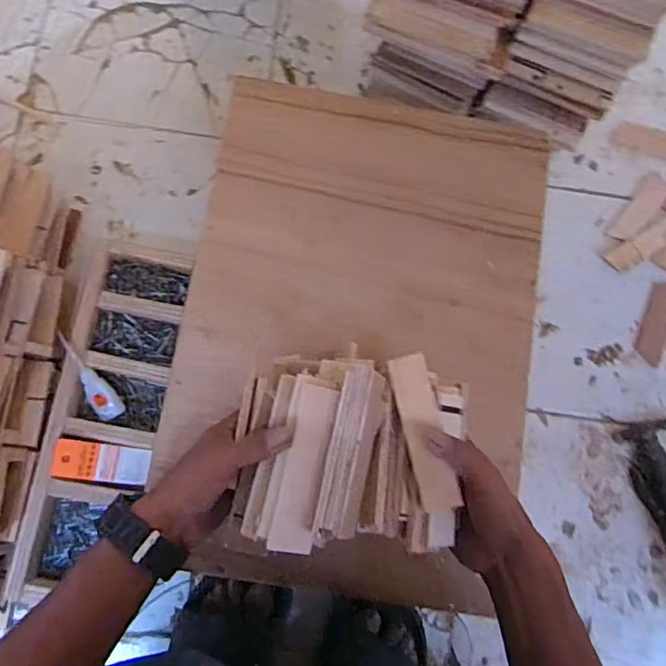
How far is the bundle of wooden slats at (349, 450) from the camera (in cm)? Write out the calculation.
Edge pixels: (236, 434), (465, 434)
Actual span ≈ 17.6 cm
Apparent span = 465 − 236 = 229 px
Focal length ≈ 560 px
Depth = focal length × actual span / apparent span = 560 × 17.6 / 229 = 43.0 cm
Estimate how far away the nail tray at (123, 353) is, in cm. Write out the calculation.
Edge pixels: (132, 249), (45, 584)
Actual span ≈ 38.7 cm
Apparent span = √((132 − 45)² + (584 − 249)²) = 346 px
Depth = focal length × actual span / apparent span = 560 × 38.7 / 346 = 62.6 cm
